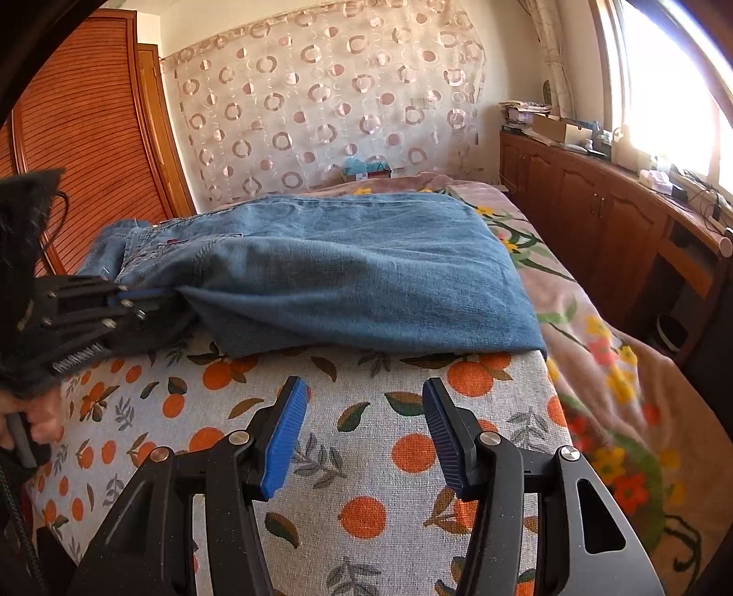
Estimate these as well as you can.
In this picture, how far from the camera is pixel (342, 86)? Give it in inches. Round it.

That's 54 in.

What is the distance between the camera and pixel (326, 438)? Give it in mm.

That's 162 mm.

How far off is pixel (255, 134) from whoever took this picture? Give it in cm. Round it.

Pixel (255, 134) sits about 156 cm away.

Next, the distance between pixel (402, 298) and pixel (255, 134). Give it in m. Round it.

~1.98 m

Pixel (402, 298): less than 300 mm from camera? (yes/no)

Yes

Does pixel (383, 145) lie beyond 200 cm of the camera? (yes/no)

No

